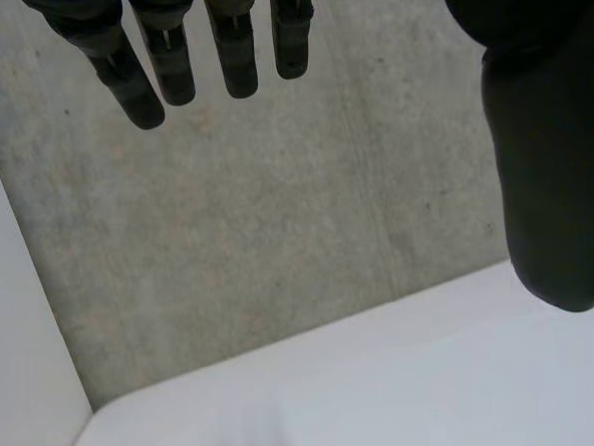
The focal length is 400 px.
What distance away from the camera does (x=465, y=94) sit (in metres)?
0.717

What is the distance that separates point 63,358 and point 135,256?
0.190 meters

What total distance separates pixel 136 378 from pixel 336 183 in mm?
482

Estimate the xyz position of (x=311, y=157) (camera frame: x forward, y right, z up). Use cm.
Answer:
(68.4, 2.5, 11.4)

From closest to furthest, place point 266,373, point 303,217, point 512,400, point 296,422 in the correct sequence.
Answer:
point 512,400
point 296,422
point 266,373
point 303,217

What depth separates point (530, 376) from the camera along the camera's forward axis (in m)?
0.415

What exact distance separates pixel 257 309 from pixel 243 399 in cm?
17.6

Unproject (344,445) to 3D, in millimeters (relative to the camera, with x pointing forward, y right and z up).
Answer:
(397, 49, -227)

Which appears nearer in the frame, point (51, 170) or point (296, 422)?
point (296, 422)

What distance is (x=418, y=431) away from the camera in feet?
1.262

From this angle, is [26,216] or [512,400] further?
[26,216]

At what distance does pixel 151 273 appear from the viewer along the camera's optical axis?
0.662 meters

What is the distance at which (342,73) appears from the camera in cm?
67.8

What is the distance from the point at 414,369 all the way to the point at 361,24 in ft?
1.830

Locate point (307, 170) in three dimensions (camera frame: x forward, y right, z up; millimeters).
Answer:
(685, 18, 91)

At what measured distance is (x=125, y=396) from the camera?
0.669 meters

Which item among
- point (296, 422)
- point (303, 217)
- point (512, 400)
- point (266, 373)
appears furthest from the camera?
point (303, 217)

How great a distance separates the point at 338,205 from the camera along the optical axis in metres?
0.700

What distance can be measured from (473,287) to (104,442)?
621 millimetres

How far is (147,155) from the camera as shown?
25.27 inches

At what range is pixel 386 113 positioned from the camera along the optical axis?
697mm

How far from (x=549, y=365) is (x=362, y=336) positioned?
26.7 centimetres

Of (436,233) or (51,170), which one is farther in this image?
(436,233)
